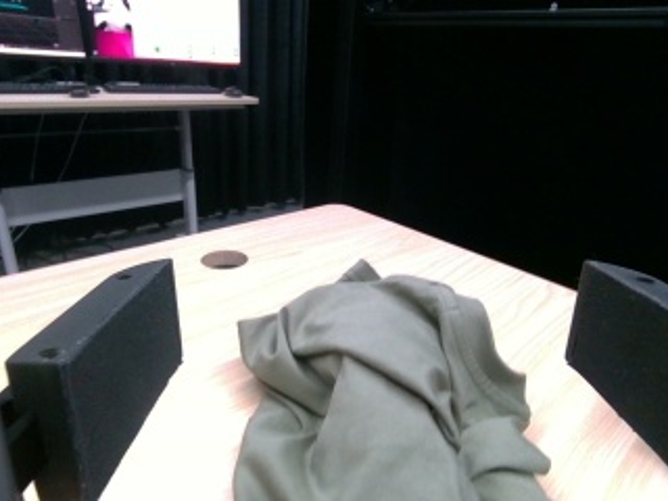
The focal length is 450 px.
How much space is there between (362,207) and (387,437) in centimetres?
163.8

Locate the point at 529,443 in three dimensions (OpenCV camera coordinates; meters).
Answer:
(0.106, 0.105, 0.244)

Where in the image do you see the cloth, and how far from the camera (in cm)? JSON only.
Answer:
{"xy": [383, 397], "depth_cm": 21.6}

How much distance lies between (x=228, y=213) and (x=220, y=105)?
1027 millimetres

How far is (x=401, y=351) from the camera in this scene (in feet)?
0.783

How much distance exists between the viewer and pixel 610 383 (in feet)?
0.288

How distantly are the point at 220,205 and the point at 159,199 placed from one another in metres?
0.535

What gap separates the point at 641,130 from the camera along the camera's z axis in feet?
3.422

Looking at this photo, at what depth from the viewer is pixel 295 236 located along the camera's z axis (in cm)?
56.2

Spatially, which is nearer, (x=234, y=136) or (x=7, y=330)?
(x=7, y=330)

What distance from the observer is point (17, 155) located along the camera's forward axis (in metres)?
1.834

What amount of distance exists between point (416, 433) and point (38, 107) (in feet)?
5.028

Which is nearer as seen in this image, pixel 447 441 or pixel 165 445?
pixel 447 441

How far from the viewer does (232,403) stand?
11.55 inches

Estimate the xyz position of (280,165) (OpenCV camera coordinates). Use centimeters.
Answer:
(-32.7, -52.1, 279.4)

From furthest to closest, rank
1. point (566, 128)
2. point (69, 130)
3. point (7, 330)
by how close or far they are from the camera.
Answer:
point (69, 130) > point (566, 128) > point (7, 330)

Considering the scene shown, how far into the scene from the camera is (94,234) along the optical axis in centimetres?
226.2

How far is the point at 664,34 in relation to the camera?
0.977m
